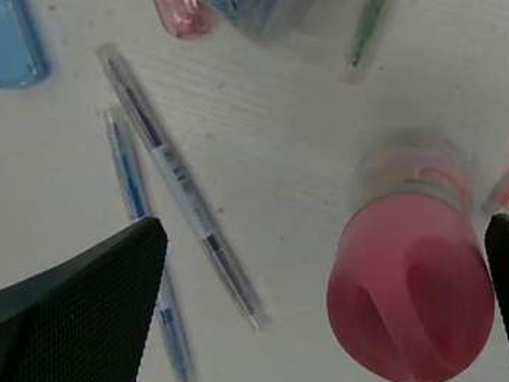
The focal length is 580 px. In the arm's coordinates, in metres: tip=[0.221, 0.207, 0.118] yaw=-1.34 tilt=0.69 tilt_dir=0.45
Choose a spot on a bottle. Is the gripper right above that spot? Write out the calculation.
Bottle: at (411, 294)
Going straight down, the gripper lands at: (370, 140)
Gap right in the picture ≈ 0.023 m
Gap up in the picture ≈ -0.013 m
Picture right, in the arm's axes = (cos(yaw), sin(yaw)) = (cos(-1.34), sin(-1.34)) = (0.229, -0.973)
Picture up, in the arm's axes = (-sin(yaw), cos(yaw)) = (0.973, 0.229)
Move = gap right * picture right + gap up * picture up = 0.023 * (0.229, -0.973) + (-0.013) * (0.973, 0.229) = (-0.007, -0.025) m
Goal = tip + move = (0.221, 0.207) + (-0.007, -0.025) = (0.214, 0.182) m
Distance to move = sqrt((-0.007)^2 + (-0.025)^2) = 0.026 m
Lined up (within 0.02 m)? 0.026 >= 0.02, so no
